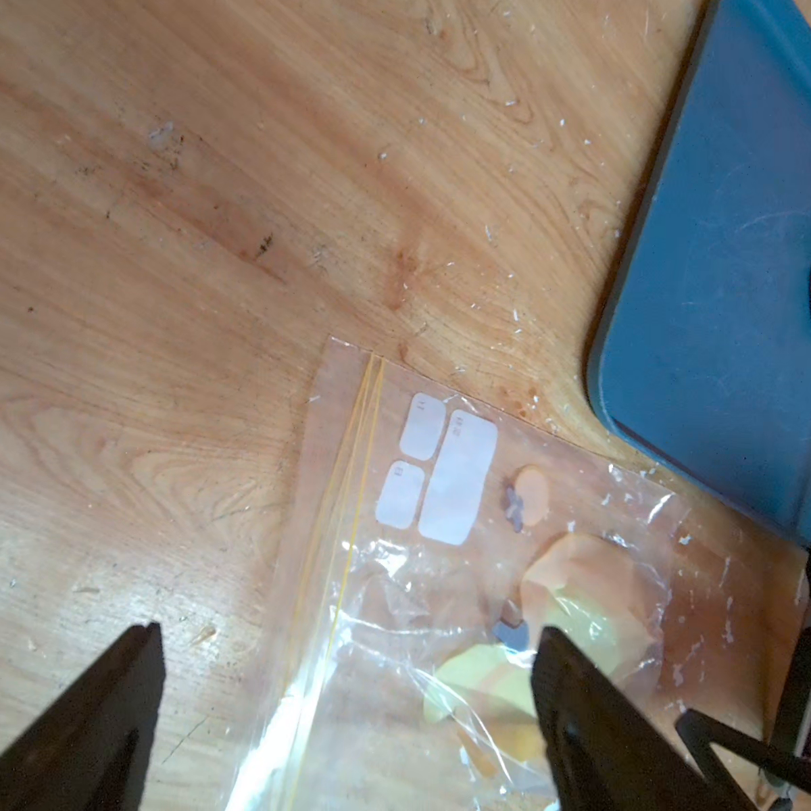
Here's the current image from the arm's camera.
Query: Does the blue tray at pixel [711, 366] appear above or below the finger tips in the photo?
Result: The blue tray at pixel [711, 366] appears above the finger tips in the photo.
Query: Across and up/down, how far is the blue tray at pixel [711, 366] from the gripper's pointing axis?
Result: Shift 21.9 cm to the right and 2.4 cm down.
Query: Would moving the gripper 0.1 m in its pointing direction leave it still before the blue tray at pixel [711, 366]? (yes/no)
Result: yes
